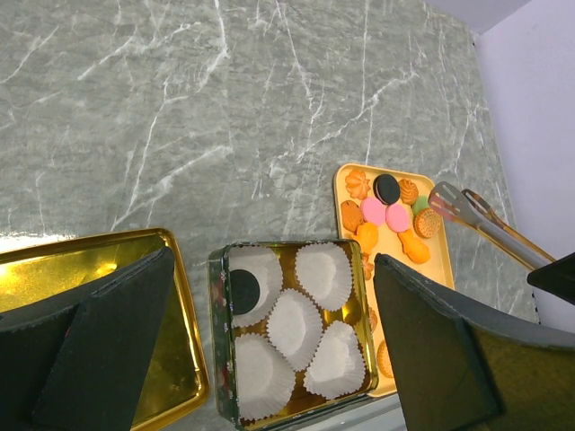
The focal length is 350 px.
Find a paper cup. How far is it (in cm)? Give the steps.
Location: (294, 322)
Edges: (282, 353), (309, 300)
Span in the image = sqrt((309 - 282)^2 + (353 - 300)^2) = 59 px
True span: about 6.6 cm
Distance from the camera = focal length * true span / span in the image = 350 * 6.6 / 59 = 39.2 cm
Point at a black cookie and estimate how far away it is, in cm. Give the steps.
Location: (244, 283)
Edges: (243, 270), (247, 313)
Span in the image = sqrt((247 - 243)^2 + (313 - 270)^2) = 43 px
True span: about 4.4 cm
Distance from the camera = focal length * true span / span in the image = 350 * 4.4 / 43 = 35.8 cm
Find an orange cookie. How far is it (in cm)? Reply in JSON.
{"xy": [428, 220], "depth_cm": 54.9}
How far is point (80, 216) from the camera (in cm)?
32.0
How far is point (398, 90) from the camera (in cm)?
61.8
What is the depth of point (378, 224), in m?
0.504
